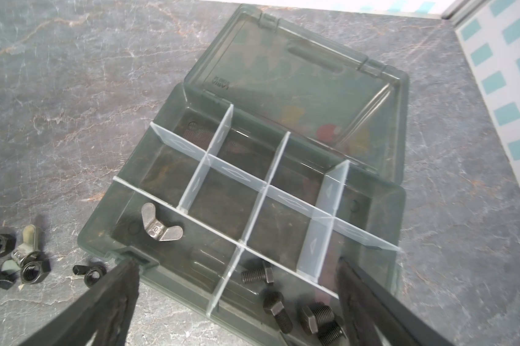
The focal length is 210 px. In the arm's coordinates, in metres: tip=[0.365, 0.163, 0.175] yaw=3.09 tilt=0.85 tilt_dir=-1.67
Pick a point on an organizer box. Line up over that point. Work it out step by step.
Organizer box: pixel (391, 215)
Going straight down, the gripper lands at: (231, 259)
Error right in the picture ~ 0.186 m
Error up in the picture ~ 0.045 m
Picture right, in the arm's axes = (cos(yaw), sin(yaw)) = (cos(3.09), sin(3.09)) = (-0.999, 0.052)
Picture up, in the arm's axes = (-sin(yaw), cos(yaw)) = (-0.052, -0.999)
Move = error right * picture right + error up * picture up = 0.186 * (-0.999, 0.052) + 0.045 * (-0.052, -0.999) = (-0.188, -0.035) m
Goal = tip + move = (0.365, 0.163) + (-0.188, -0.035) = (0.177, 0.128) m
Distance to move = sqrt((-0.188)**2 + (-0.035)**2) = 0.191 m
Lined up already (within 0.02 m)? 0.191 >= 0.02, so no
